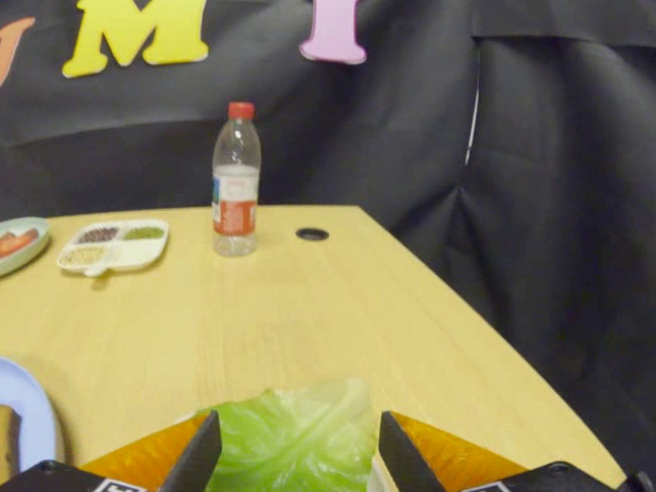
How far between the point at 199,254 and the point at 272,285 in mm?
137

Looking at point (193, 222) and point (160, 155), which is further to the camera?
point (160, 155)

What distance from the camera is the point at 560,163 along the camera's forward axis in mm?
561

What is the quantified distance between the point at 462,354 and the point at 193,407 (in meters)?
0.26

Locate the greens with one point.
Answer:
(292, 460)

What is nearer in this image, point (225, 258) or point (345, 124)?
point (225, 258)

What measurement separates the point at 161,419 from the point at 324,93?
0.79 metres

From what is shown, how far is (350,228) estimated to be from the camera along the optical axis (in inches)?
23.38

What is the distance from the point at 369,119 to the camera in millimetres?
771

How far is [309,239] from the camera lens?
0.53 meters

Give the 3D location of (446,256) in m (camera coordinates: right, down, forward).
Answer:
(0.344, 0.029, 0.911)

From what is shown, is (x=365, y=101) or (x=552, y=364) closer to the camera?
(x=552, y=364)

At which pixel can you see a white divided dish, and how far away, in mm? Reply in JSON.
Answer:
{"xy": [114, 246], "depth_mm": 397}

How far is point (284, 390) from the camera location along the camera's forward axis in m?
0.24

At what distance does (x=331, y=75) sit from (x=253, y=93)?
19.6 cm

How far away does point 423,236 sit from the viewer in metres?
0.92

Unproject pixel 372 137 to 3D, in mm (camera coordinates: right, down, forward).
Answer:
(114, -321, 792)

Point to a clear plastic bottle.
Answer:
(235, 180)

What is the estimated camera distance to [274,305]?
35.2cm

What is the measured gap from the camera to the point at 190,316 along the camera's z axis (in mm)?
311
